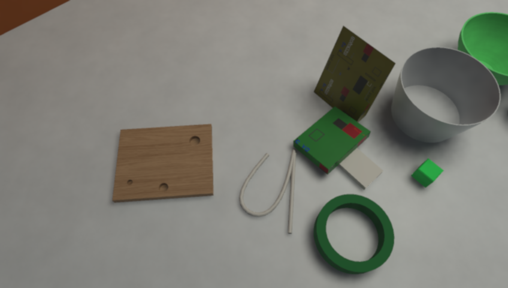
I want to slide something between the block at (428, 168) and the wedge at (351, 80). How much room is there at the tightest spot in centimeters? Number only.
11.2

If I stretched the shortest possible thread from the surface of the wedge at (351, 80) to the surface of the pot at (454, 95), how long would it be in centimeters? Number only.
2.7

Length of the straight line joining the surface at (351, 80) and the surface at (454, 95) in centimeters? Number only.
18.9

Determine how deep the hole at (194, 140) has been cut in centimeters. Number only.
0.8

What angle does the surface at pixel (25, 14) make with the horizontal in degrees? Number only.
90

